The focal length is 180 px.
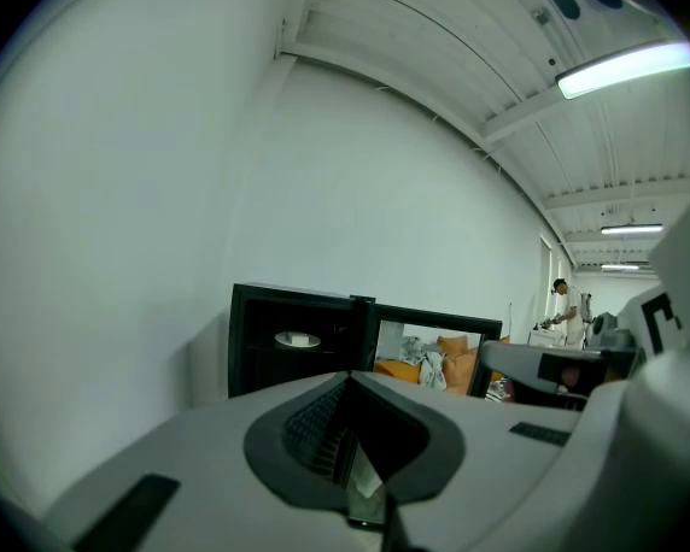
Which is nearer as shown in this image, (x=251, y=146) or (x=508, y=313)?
(x=251, y=146)

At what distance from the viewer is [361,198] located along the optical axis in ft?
3.498

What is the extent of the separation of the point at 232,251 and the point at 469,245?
1749 mm

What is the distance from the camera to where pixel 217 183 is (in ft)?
2.560

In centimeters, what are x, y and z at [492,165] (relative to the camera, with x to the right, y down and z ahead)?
(176.0, -135.9, 164.6)

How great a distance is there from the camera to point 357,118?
1080 mm

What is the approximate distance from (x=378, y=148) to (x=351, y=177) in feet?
1.144

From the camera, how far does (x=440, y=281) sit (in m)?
1.269

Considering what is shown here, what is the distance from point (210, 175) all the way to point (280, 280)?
0.674 meters

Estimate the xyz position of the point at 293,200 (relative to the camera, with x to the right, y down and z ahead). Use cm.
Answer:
(-27.6, -40.9, 93.4)

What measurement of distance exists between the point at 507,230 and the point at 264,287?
2474 millimetres

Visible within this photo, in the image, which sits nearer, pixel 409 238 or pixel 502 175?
pixel 409 238

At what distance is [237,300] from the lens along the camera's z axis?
16.31 inches

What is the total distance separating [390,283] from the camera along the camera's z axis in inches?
44.07

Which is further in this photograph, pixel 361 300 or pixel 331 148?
pixel 331 148

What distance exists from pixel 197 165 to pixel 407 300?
1470 millimetres

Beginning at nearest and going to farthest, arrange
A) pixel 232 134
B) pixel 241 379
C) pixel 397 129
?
pixel 241 379 < pixel 232 134 < pixel 397 129

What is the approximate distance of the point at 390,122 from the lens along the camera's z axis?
1.171 meters

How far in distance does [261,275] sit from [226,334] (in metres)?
0.340

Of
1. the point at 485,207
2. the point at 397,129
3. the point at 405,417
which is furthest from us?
the point at 485,207

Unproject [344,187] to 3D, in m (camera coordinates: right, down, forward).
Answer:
(-0.005, -0.530, 1.031)

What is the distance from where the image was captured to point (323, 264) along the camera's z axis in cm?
97.9

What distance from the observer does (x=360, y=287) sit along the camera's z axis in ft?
3.439
